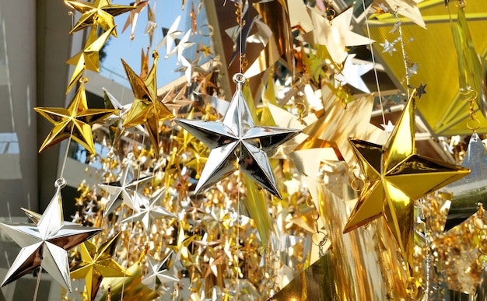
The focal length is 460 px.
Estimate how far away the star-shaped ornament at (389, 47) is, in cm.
97.6
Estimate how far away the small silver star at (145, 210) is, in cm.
131.2
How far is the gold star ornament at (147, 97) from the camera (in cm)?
90.3
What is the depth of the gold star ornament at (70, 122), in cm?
90.9
